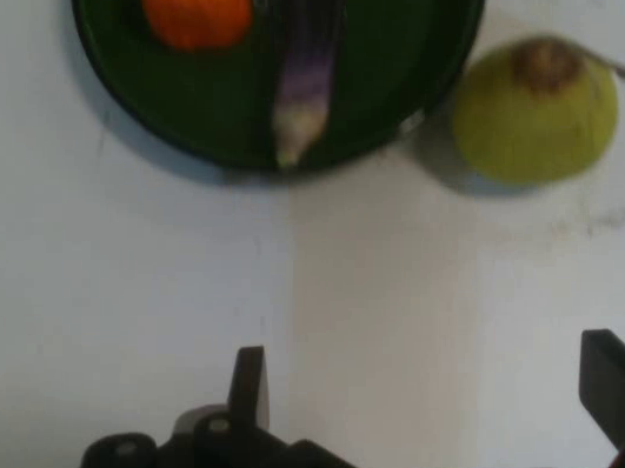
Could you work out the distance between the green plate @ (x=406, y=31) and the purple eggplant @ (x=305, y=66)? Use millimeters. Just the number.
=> 72
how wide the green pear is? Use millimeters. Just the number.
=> 76
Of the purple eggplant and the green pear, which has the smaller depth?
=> green pear
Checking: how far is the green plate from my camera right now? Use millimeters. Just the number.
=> 400
